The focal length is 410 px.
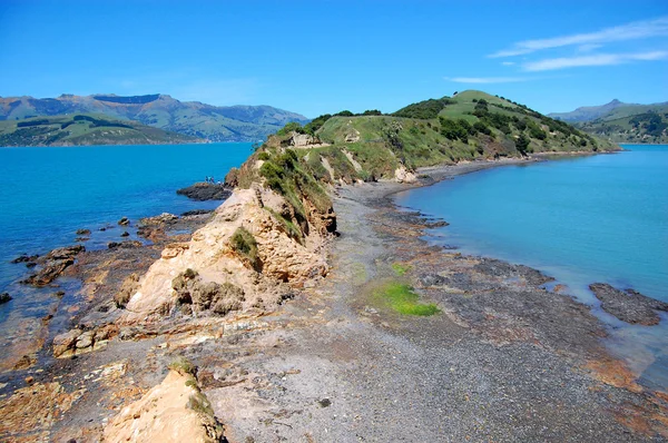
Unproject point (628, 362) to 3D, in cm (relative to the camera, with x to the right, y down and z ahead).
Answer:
(1436, 687, 2020)

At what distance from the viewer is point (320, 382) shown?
17.6 meters

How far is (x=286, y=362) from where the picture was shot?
62.3 ft

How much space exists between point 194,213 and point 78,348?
39126mm

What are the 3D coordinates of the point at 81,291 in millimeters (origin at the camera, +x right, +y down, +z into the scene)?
(-18077, 4988, 29703)

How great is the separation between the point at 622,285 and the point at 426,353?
19.5m

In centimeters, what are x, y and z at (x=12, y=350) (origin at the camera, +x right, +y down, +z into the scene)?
(-1640, 657, 2116)

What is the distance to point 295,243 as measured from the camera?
1198 inches

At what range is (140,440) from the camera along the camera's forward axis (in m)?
11.1

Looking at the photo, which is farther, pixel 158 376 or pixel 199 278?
pixel 199 278

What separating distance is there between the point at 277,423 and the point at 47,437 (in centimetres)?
789

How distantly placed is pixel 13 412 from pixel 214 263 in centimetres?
1135

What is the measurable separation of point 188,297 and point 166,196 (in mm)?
59665

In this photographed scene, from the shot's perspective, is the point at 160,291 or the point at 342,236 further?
the point at 342,236

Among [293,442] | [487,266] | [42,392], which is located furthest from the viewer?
[487,266]

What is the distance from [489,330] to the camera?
2309 centimetres

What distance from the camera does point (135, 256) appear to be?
122ft

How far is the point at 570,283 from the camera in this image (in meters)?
31.0

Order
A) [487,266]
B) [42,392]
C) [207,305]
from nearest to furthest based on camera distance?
[42,392] → [207,305] → [487,266]

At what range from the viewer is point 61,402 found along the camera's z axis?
16.2m

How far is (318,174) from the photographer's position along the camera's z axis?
238ft

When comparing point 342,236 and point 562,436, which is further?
point 342,236

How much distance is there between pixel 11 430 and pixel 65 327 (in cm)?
954
